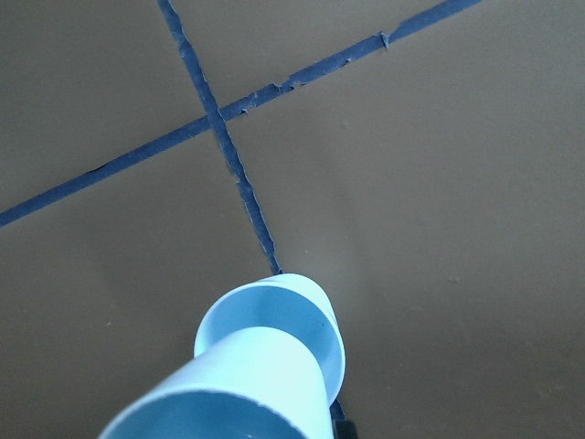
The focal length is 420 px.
Checking: how far is pixel (234, 144) from my camera right now?
(A) 296 mm
(B) 161 mm
A
Checking: how far is pixel (100, 152) from my camera right now?
(A) 309 mm
(B) 591 mm
(C) 1129 mm
A
Checking: how far is pixel (569, 132) from my camera right now?
(A) 79 mm
(B) 145 mm
(C) 487 mm
(D) 266 mm
D
